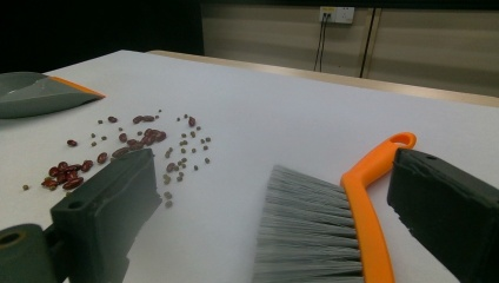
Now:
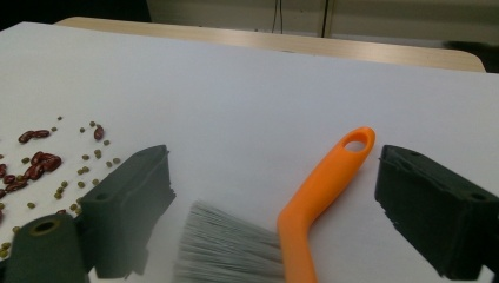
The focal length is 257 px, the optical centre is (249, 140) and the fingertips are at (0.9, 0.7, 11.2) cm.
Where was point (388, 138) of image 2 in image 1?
[427, 144]
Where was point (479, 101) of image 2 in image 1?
out of view
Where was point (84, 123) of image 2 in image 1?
[179, 115]
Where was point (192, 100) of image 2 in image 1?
[261, 108]
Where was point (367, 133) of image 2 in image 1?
[410, 136]
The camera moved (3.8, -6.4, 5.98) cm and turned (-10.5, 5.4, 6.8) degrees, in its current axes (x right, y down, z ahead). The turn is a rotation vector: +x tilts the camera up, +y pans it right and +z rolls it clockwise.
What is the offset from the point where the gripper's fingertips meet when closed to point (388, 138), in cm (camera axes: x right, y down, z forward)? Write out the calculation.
Same point in image 1: (427, 144)
Lens distortion: small
Corrected for the turn = (427, 144) rotated by (10.5, -5.4, -6.8) degrees = (393, 79)
Parallax in y = 79 - 138 = -59 px
Pixels from centre = 79 - 140 = -61 px
Depth = (focal length · move down - pixels from centre · move ahead) / parallax = (257 · (-6.4) - (-61) · 5.98) / (-59) = (-1644.8 - (-364.78)) / (-59) = -1280.02 / (-59) = 21.7 cm
Right of the camera ≈ 11.9 cm
Down from the camera ≈ -0.2 cm
From the fingertips = (right, down, depth) - fingertips = (11.9, -0.2, 21.7) - (0.9, 0.7, 11.2) = (11.0, -0.9, 10.5) cm
Between the fingers? no
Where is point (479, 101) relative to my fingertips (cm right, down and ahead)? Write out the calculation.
Same point in image 1: out of view, so can't triangulate
Depth ≈ 24.3 cm
Right of the camera ≈ 22.0 cm
Down from the camera ≈ -3.7 cm
From the fingertips = (right, down, depth) - fingertips = (22.0, -3.7, 24.3) - (0.9, 0.7, 11.2) = (21.1, -4.4, 13.1) cm
Between the fingers? no
